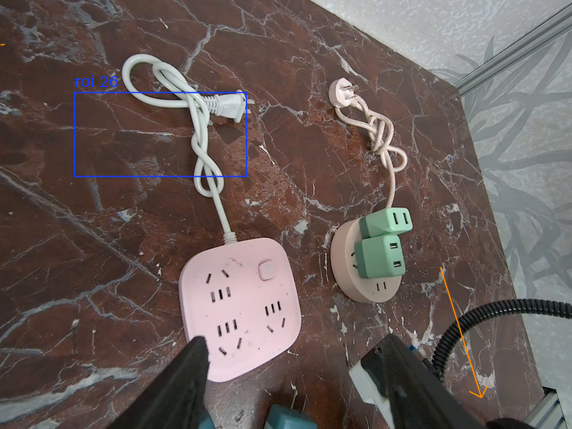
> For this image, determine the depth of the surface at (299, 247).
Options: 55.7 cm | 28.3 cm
28.3 cm
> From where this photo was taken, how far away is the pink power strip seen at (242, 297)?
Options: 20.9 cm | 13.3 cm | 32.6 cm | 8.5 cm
20.9 cm
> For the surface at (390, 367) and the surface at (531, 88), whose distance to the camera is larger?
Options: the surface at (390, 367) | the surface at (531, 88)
the surface at (531, 88)
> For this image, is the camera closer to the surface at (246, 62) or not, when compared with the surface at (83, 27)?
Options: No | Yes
No
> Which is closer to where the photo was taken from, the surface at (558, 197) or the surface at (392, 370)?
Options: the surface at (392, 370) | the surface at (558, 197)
the surface at (392, 370)
